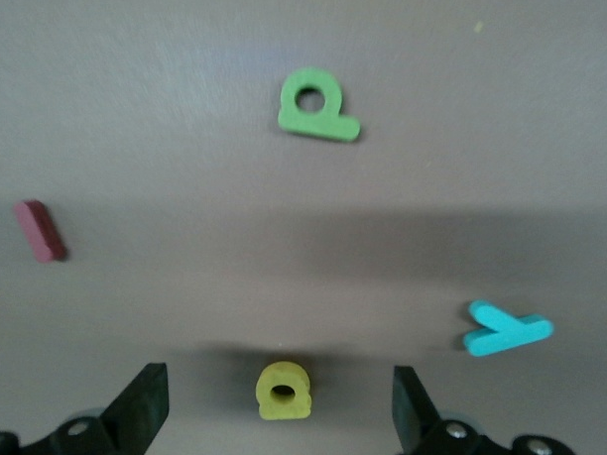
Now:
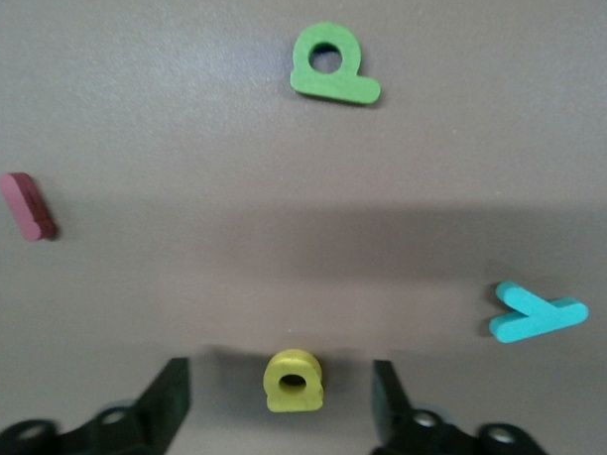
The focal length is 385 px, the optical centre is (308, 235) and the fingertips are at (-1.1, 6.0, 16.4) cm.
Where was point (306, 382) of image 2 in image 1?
[295, 392]
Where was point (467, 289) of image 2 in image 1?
[443, 307]
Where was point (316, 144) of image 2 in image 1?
[303, 175]
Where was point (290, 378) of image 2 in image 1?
[281, 388]
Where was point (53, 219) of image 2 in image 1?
[63, 243]
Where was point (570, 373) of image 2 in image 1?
[539, 382]
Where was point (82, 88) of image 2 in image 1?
[90, 124]
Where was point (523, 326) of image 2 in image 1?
[493, 341]
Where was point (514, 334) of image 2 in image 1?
[485, 349]
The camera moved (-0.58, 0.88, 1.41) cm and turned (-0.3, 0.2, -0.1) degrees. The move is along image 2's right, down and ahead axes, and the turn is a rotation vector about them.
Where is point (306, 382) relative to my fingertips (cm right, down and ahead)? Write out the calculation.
Same point in image 1: (295, 392)
Lens distortion: small
Without the rotation = (295, 392) rotated by (0.3, -0.2, 0.1) degrees = (293, 390)
Shift in x = 293 - 306 = -13 px
Pixels from centre = 293 - 308 = -15 px
Depth = (focal length × move right - pixels from centre × move ahead) / shift = (385 × (-0.58) - (-15) × 1.41) / (-13) = (-223.3 - (-21.15)) / (-13) = -202.15 / (-13) = 15.6 cm
Right of the camera = (x - centre x) × depth / focal length = (306 - 308) × 15.6 / 385 = -0.1 cm
Down from the camera = (y - centre y) × depth / focal length = (382 - 235) × 15.6 / 385 = 6.0 cm
From the fingertips = (right, down, depth) - fingertips = (-0.1, 6.0, 15.6) - (-1.1, 6.0, 16.4) = (1.0, 0.0, -0.8) cm
Would closing now pinch that exact spot? yes
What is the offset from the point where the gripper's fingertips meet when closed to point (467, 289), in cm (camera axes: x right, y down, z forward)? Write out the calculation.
Same point in image 1: (443, 307)
Lens distortion: small
Without the rotation = (443, 307) rotated by (0.3, -0.2, 0.1) degrees = (441, 305)
Shift in x = 441 - 467 = -26 px
Pixels from centre = 441 - 308 = 133 px
Depth = (focal length × move right - pixels from centre × move ahead) / shift = (385 × (-0.58) - 133 × 1.41) / (-26) = (-223.3 - 187.53) / (-26) = -410.83 / (-26) = 15.8 cm
Right of the camera = (x - centre x) × depth / focal length = (467 - 308) × 15.8 / 385 = 6.5 cm
Down from the camera = (y - centre y) × depth / focal length = (289 - 235) × 15.8 / 385 = 2.2 cm
From the fingertips = (right, down, depth) - fingertips = (6.5, 2.2, 15.8) - (-1.1, 6.0, 16.4) = (7.6, -3.8, -0.6) cm
Would closing now pinch that exact spot? no
